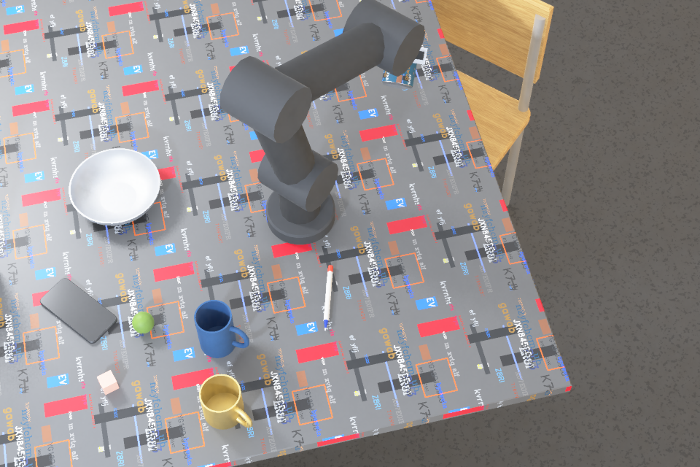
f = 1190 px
Q: Roughly how much farther back than the block at <108, 382> is the spot at <334, 21> in m?
A: 0.52
Q: Tell me the distance from the viewpoint to the ball at <143, 322>. Use m.
A: 2.29
Q: What's the range from the camera to the spot at <69, 289> in m?
A: 2.36
Q: depth from camera for the pen at <328, 295>
Use m.
A: 2.35
Q: Measure the straight-line distance from the block at <108, 382> to the bowl at <114, 187>. Use m.
A: 0.46
Q: Say whether the bowl at <114, 187> is located less than 1 meter from the camera that shot this.
A: no
Q: Depth of the spot at <266, 212> from the viewer in m?
A: 2.43
